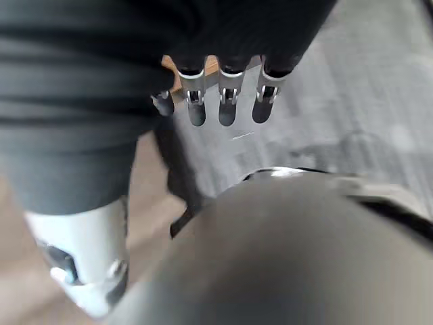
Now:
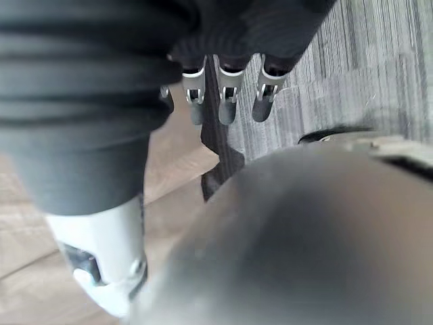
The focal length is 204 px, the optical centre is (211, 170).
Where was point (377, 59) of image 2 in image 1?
[316, 112]
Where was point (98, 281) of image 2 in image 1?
on the gripper
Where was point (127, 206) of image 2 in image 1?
on the gripper
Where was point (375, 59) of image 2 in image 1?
[314, 112]
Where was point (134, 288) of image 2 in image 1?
on the gripper
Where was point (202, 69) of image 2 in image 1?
on the gripper
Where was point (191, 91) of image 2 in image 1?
on the gripper
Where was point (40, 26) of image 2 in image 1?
on the gripper
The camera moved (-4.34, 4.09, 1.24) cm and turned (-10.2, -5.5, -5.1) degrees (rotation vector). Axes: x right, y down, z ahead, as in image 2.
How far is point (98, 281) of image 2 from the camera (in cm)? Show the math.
Match in image 1: it moves with the camera, so can't triangulate
Depth by eye ≈ 7.7 cm
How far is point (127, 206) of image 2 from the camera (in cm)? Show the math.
Match in image 1: it moves with the camera, so can't triangulate
Depth by eye ≈ 7.1 cm
